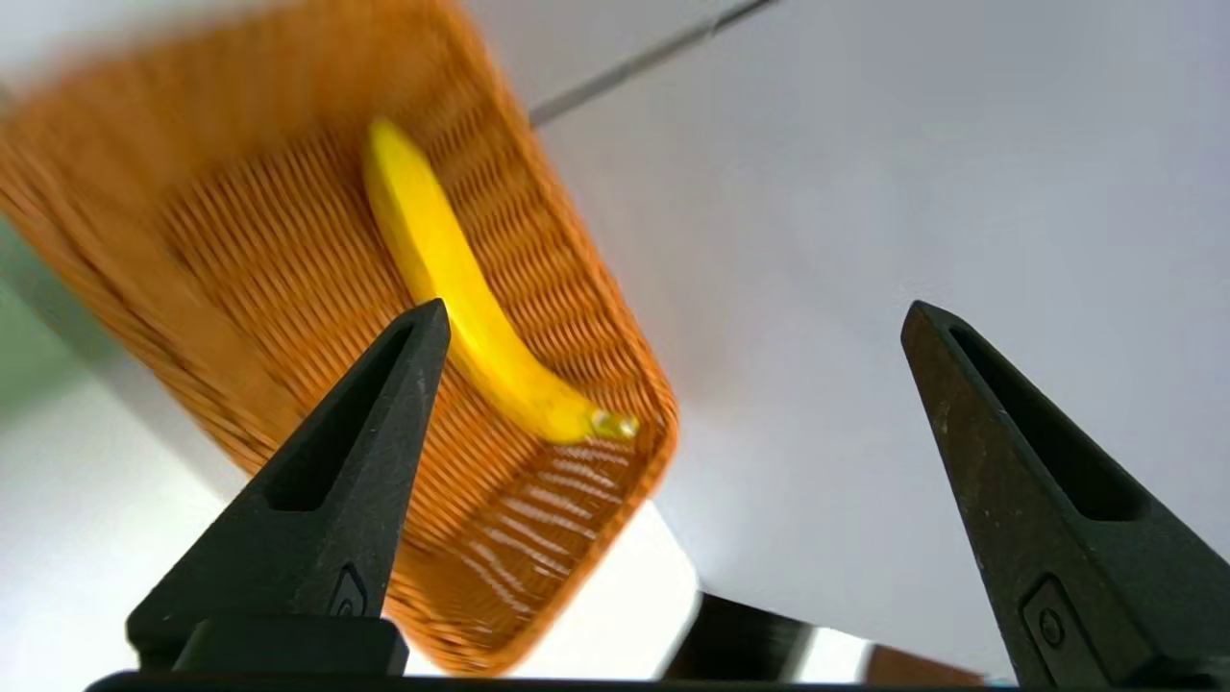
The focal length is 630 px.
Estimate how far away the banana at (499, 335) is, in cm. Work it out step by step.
Physical size ≈ 19.9 cm
Endpoints: (364, 165), (583, 439)
Apparent size = √((583 - 364)² + (439 - 165)²) = 351 px
Distance = focal length × physical size / apparent size = 630 × 19.9 / 351 = 35.7 cm
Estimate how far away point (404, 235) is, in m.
0.329
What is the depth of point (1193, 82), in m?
0.185
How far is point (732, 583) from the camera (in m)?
0.519
